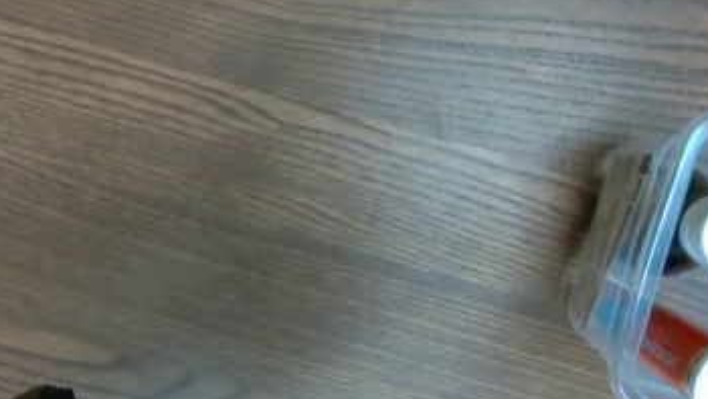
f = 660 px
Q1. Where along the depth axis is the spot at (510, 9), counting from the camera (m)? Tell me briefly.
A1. From the lens, the spot at (510, 9) is about 0.359 metres away.

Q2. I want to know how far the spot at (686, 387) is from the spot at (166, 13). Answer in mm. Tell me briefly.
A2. The Euclidean distance from the spot at (686, 387) to the spot at (166, 13) measures 303 millimetres.

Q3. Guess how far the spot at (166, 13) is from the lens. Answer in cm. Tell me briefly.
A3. From the lens, the spot at (166, 13) is about 35.5 centimetres away.

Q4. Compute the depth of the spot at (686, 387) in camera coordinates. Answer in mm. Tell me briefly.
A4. The spot at (686, 387) is at a depth of 235 millimetres.

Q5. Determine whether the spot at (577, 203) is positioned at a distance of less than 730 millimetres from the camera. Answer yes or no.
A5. yes

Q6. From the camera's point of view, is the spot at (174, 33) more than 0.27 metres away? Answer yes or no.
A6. yes

